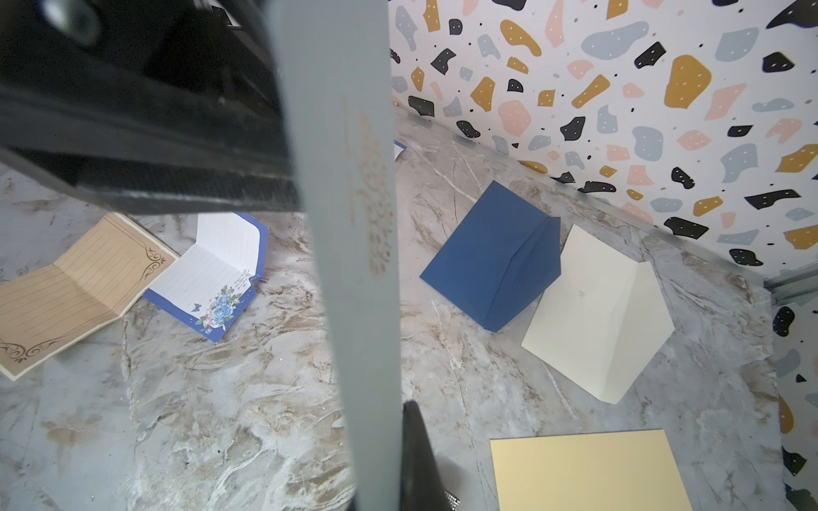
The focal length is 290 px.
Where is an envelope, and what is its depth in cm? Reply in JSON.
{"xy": [495, 265], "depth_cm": 42.7}
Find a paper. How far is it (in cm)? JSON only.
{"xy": [600, 327], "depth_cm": 39.8}
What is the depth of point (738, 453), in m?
0.348
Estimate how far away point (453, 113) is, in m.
0.535
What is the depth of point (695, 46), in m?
0.322
